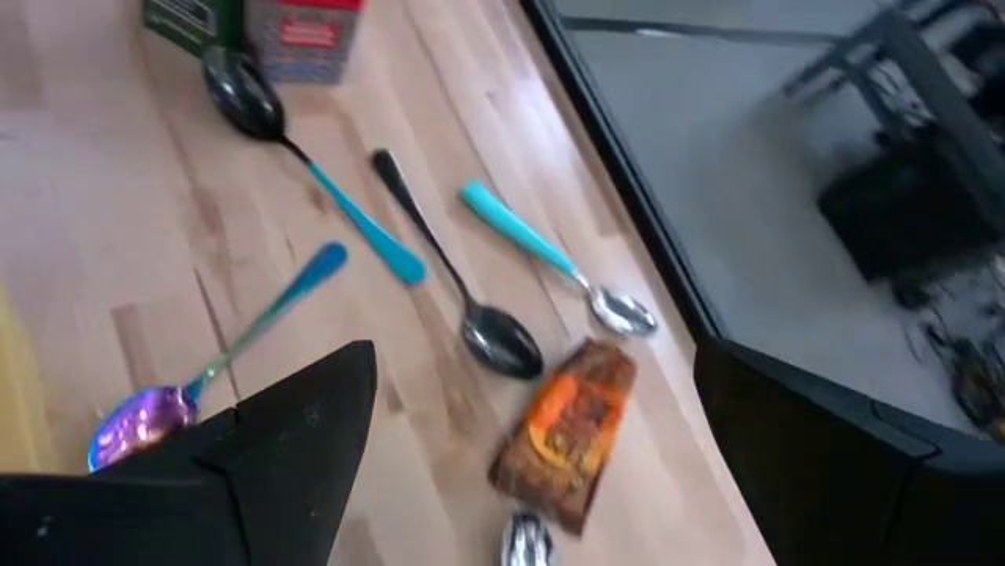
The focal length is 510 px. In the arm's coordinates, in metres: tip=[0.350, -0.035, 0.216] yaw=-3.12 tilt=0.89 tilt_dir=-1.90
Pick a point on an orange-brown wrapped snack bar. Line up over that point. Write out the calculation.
Orange-brown wrapped snack bar: at (569, 425)
Going straight down, the gripper lands at: (363, 470)
Error right in the image ≈ 0.135 m
Error up in the image ≈ 0.035 m
Image right, in the arm's axes = (cos(yaw), sin(yaw)) = (cos(-3.12), sin(-3.12)) = (-1.000, -0.022)
Image up, in the arm's axes = (-sin(yaw), cos(yaw)) = (0.022, -1.000)
Move = error right × image right + error up × image up = 0.135 × (-1.000, -0.022) + 0.035 × (0.022, -1.000) = (-0.134, -0.038) m
Target = tip + move = (0.350, -0.035) + (-0.134, -0.038) = (0.216, -0.073) m
Distance to move = √((-0.134)² + (-0.038)²) = 0.139 m
Already lined up (within 0.02 m)? 0.139 ≥ 0.02, so no
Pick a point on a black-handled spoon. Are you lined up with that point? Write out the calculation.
Black-handled spoon: at (470, 299)
Going straight down, the gripper lands at: (363, 470)
Error right in the image ≈ 0.062 m
Error up in the image ≈ 0.121 m
Image right, in the arm's axes = (cos(yaw), sin(yaw)) = (cos(-3.12), sin(-3.12)) = (-1.000, -0.022)
Image up, in the arm's axes = (-sin(yaw), cos(yaw)) = (0.022, -1.000)
Move = error right × image right + error up × image up = 0.062 × (-1.000, -0.022) + 0.121 × (0.022, -1.000) = (-0.059, -0.122) m
Target = tip + move = (0.350, -0.035) + (-0.059, -0.122) = (0.291, -0.157) m
Distance to move = √((-0.059)² + (-0.122)²) = 0.136 m
Lined up (within 0.02 m)? 0.136 ≥ 0.02, so no
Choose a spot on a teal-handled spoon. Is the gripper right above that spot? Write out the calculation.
Teal-handled spoon: at (540, 258)
Going straight down, the gripper lands at: (363, 470)
Error right in the image ≈ 0.120 m
Error up in the image ≈ 0.166 m
Image right, in the arm's axes = (cos(yaw), sin(yaw)) = (cos(-3.12), sin(-3.12)) = (-1.000, -0.022)
Image up, in the arm's axes = (-sin(yaw), cos(yaw)) = (0.022, -1.000)
Move = error right × image right + error up × image up = 0.120 × (-1.000, -0.022) + 0.166 × (0.022, -1.000) = (-0.116, -0.169) m
Target = tip + move = (0.350, -0.035) + (-0.116, -0.169) = (0.234, -0.204) m
Distance to move = √((-0.116)² + (-0.169)²) = 0.205 m
Lined up (within 0.02 m)? 0.205 ≥ 0.02, so no
